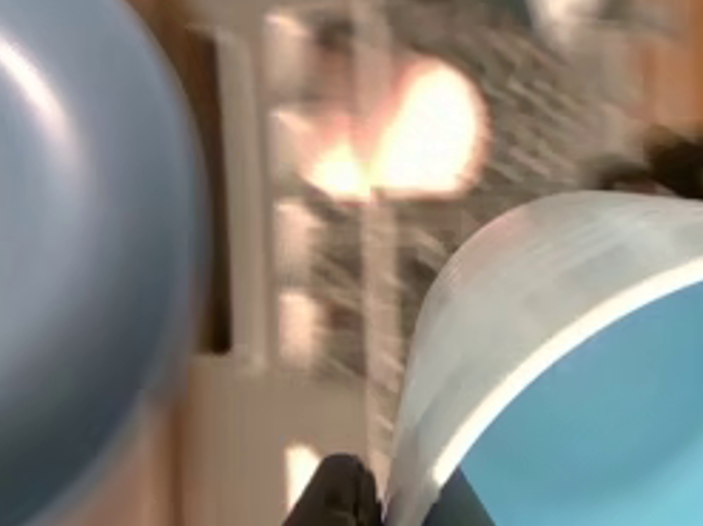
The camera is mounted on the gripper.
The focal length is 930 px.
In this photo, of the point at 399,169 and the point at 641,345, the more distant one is the point at 399,169.
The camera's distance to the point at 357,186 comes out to 382 millimetres.
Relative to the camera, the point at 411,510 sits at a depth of 80 millimetres.
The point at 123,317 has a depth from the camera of 353 millimetres.
